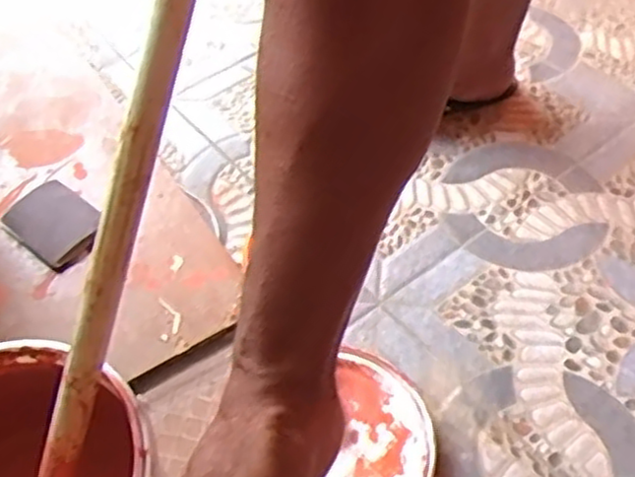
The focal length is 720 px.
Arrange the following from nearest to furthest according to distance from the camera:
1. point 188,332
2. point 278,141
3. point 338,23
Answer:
point 338,23
point 278,141
point 188,332

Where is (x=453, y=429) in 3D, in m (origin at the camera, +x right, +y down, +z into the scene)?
(0.114, 0.161, 0.616)

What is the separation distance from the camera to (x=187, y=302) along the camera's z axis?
68.7 centimetres

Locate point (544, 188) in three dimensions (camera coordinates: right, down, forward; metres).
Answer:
(0.241, -0.053, 0.779)

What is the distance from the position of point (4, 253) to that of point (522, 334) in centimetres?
52.8

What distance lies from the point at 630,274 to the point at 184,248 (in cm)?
43.6

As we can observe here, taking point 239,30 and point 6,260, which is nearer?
point 6,260

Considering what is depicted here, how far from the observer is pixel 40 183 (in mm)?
811

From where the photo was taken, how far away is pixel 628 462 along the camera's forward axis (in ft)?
1.951

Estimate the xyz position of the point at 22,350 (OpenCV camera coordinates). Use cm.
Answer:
(-19.3, 7.3, 46.5)

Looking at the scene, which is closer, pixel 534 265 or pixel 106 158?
pixel 534 265

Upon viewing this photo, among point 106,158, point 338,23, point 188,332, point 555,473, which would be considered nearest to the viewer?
point 338,23

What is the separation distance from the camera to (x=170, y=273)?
2.319 ft

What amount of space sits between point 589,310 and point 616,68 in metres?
0.367

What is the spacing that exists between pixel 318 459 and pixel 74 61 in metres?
0.741

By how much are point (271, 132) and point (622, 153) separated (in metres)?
0.583

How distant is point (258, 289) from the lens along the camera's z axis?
0.352 metres

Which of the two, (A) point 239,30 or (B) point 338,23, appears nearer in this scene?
(B) point 338,23

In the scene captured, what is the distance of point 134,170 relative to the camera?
0.392 m

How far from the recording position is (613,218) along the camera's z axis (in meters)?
0.752

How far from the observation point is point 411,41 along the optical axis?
32.7 centimetres

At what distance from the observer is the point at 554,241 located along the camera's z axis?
28.93 inches

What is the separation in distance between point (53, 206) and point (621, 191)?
0.606 metres
